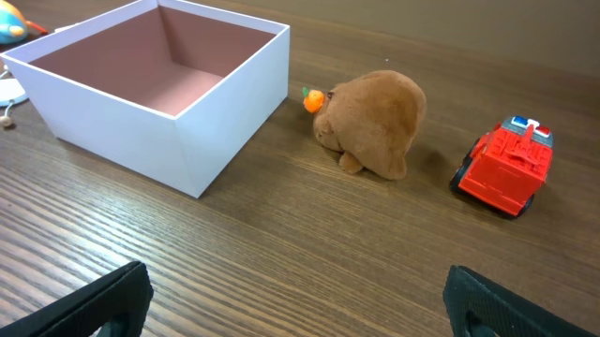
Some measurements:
From the camera, how far is the brown plush in inches? 10.5 inches
Would a 1.6 inches slot accommodate the brown plush widthwise? Write 1 for yes and 0 for no. 0
